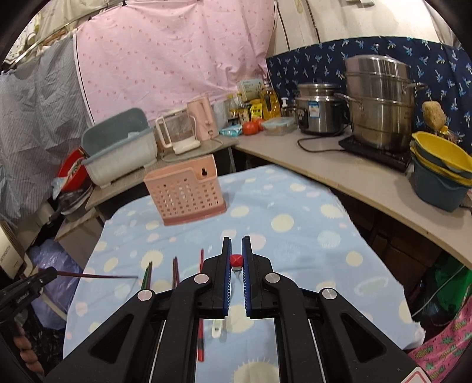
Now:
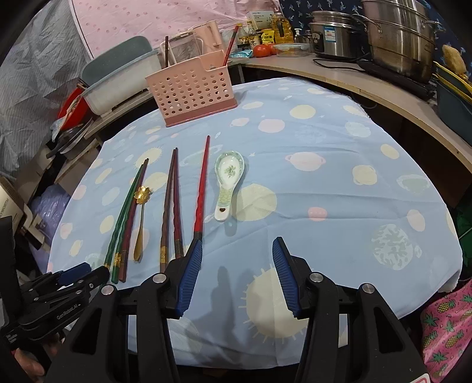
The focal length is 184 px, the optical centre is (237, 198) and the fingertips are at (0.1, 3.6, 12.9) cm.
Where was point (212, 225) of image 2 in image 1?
[209, 334]
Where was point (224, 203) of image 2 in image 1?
[217, 323]
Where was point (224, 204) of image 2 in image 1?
[217, 324]
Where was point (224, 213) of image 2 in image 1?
[218, 332]
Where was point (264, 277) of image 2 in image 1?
[244, 368]
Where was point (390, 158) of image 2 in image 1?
[352, 267]
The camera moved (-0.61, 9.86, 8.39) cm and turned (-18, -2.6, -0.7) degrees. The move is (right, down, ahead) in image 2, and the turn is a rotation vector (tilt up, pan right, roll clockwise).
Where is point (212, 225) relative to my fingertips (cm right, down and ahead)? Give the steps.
Same point in image 1: (209, 334)
Lens distortion: too large to triangulate
Depth ~ 19.0 cm
Right of the camera ~ -2.7 cm
Down from the camera ~ 2.9 cm
From the fingertips = (right, down, depth) - fingertips = (-2.7, 2.9, 19.0) - (0.1, 3.6, 12.9) = (-2.8, -0.7, 6.1) cm
Is that point where the fingertips would close? no
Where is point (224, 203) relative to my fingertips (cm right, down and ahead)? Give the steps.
Same point in image 1: (217, 323)
Lens distortion: too large to triangulate
Depth ~ 19.5 cm
Right of the camera = (x - centre x) * depth / focal length = (224 - 237) * 19.5 / 184 = -1.4 cm
Down from the camera = (y - centre y) * depth / focal length = (203 - 198) * 19.5 / 184 = 0.5 cm
From the fingertips = (right, down, depth) - fingertips = (-1.4, 0.5, 19.5) - (0.1, 3.6, 12.9) = (-1.5, -3.1, 6.6) cm
Is that point where the fingertips would close? no
